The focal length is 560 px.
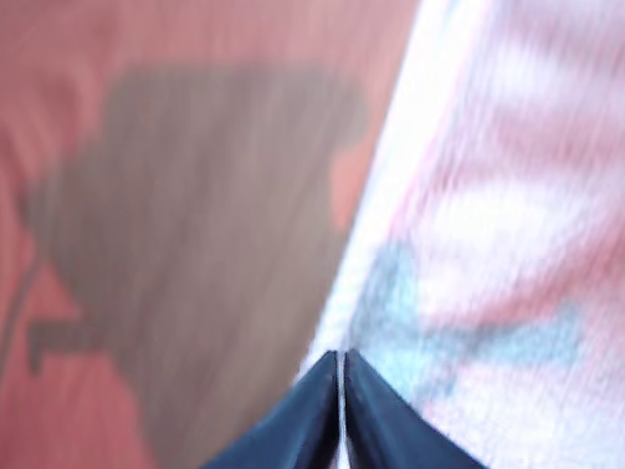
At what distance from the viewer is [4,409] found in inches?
8.04

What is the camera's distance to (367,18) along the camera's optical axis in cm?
19.7

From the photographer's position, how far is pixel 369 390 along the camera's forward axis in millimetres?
108

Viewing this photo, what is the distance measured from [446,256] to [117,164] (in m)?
0.12

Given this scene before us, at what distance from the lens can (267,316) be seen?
197 mm

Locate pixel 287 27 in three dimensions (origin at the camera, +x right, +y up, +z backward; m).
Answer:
(-0.009, 0.072, -0.199)

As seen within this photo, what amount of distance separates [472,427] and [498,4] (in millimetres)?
140

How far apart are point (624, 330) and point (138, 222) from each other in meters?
0.17

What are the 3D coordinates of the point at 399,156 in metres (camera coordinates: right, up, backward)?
(0.029, 0.026, -0.188)

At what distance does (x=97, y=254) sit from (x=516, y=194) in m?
0.15

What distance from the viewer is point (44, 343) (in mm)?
204

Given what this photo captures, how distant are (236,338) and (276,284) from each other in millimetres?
24

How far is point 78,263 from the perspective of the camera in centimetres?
20.4

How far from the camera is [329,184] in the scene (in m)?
0.20

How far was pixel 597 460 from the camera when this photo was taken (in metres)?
0.18

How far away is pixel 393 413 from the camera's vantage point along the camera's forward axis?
97mm

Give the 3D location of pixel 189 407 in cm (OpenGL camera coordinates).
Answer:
(-4.3, -6.1, -19.8)

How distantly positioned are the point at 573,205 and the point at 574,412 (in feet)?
0.23
